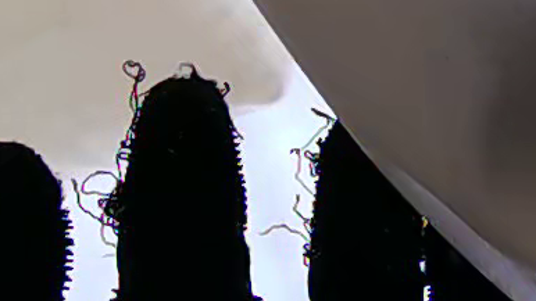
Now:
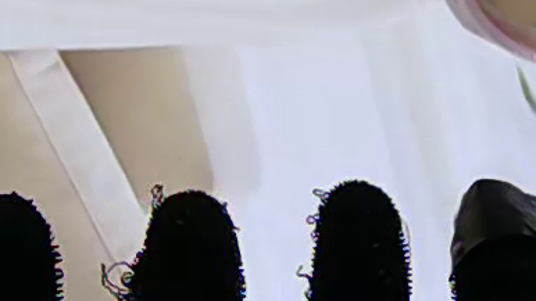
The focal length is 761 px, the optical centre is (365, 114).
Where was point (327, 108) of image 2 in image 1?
out of view
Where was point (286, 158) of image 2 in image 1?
out of view
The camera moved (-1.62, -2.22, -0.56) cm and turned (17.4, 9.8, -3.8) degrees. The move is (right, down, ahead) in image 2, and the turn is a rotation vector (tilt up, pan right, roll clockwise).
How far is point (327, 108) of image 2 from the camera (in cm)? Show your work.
In image 1: out of view, so can't triangulate
Estimated depth ≈ 66.7 cm
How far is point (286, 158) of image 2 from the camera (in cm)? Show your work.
In image 1: out of view, so can't triangulate
Estimated depth ≈ 62.0 cm
